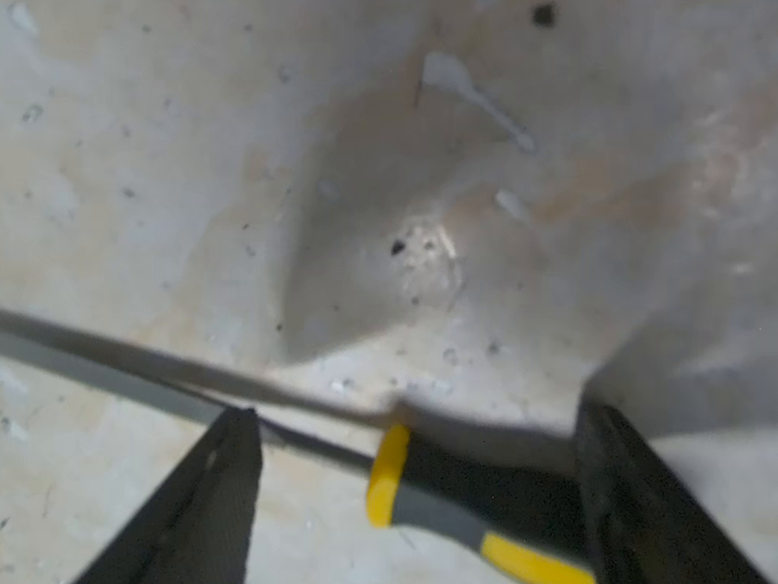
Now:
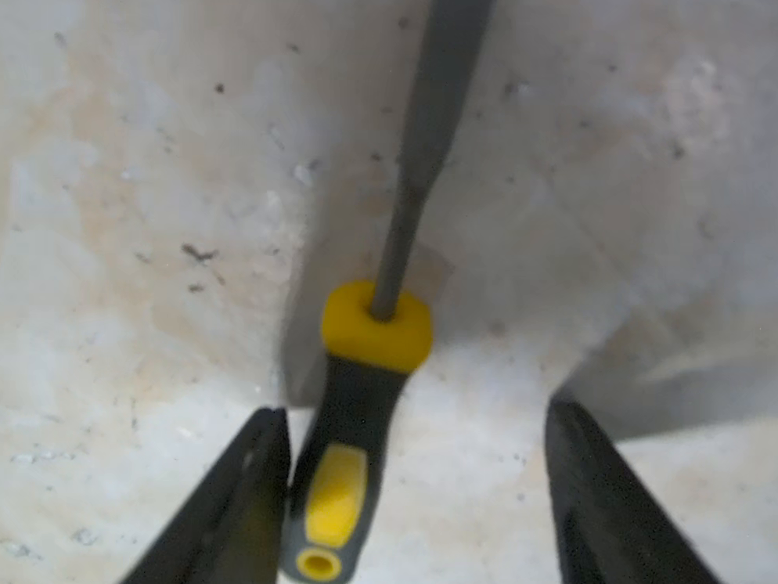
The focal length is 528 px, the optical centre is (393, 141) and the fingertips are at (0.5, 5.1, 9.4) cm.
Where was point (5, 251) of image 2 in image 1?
[106, 414]
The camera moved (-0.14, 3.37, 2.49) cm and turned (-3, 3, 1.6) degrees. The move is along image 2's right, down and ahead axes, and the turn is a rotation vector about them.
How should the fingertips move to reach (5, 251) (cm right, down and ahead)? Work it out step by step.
Same point in image 1: (106, 414)
Lens distortion: small, but non-square pixels can throw off triangulation
Estimated depth ≈ 8.8 cm
Right of the camera = (x - centre x) × depth / focal length = (5 - 393) × 8.8 / 528 = -6.5 cm
Down from the camera = (y - centre y) × depth / focal length = (251 - 141) × 8.8 / 528 = 1.8 cm
From the fingertips = (right, down, depth) - fingertips = (-6.5, 1.8, 8.8) - (0.5, 5.1, 9.4) = (-7.0, -3.3, -0.6) cm
Between the fingers? no
